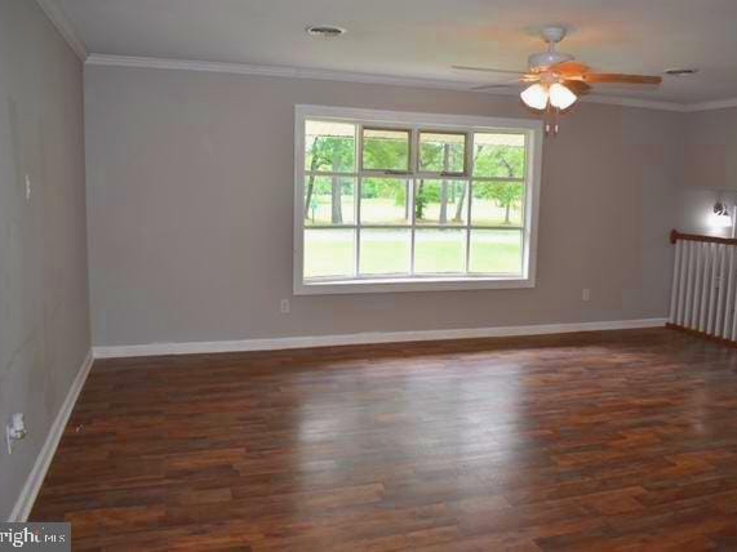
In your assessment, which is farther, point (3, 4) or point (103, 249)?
point (103, 249)

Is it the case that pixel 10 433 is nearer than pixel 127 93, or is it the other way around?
pixel 10 433

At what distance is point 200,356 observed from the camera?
17.9 feet

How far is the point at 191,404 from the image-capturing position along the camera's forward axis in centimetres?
429

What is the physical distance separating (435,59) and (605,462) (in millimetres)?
3090

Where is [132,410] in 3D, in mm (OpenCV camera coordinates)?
(-1511, 863, 4137)

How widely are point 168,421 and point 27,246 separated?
1.46 metres

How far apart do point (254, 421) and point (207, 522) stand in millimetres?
1228

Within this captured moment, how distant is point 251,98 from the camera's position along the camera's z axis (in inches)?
213

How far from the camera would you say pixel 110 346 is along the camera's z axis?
5.34 metres

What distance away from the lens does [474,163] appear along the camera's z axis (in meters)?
6.24

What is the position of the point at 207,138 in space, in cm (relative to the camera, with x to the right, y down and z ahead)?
(-134, -114, 536)

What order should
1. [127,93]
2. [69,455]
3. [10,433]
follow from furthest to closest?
[127,93]
[69,455]
[10,433]

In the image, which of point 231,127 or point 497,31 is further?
point 231,127

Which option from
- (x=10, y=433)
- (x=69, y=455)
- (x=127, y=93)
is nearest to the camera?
(x=10, y=433)

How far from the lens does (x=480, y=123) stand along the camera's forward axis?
20.1 feet

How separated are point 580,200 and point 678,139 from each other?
1419mm

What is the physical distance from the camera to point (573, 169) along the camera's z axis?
6.45m

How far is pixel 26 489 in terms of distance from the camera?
2849 mm

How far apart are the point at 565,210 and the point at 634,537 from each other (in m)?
4.23

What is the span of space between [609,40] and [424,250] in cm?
269

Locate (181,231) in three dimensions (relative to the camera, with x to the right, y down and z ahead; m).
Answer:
(-1.57, -0.37, 5.40)

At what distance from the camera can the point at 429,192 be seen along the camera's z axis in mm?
6156
